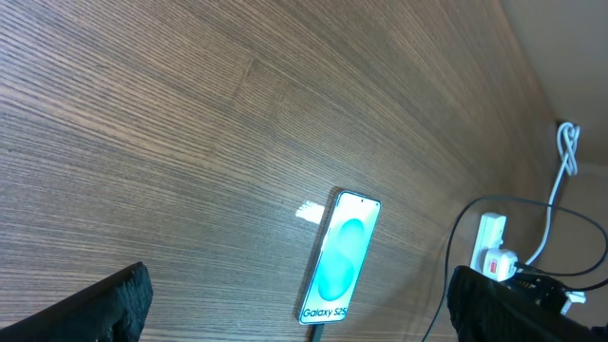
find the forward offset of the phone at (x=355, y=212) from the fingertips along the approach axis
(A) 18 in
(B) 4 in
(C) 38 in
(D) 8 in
D
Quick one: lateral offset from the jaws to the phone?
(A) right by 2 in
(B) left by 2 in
A
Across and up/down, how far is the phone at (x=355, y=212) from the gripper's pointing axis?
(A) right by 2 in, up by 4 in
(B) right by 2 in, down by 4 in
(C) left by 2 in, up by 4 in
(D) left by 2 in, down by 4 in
B
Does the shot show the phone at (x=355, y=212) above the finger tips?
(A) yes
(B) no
A
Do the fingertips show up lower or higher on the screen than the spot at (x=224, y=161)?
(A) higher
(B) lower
B
